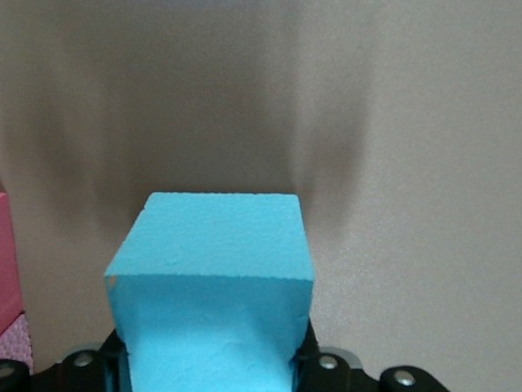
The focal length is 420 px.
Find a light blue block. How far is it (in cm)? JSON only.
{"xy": [209, 276], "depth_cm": 11.3}
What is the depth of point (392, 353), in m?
0.189
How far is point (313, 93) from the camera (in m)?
0.159
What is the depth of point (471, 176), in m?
0.164
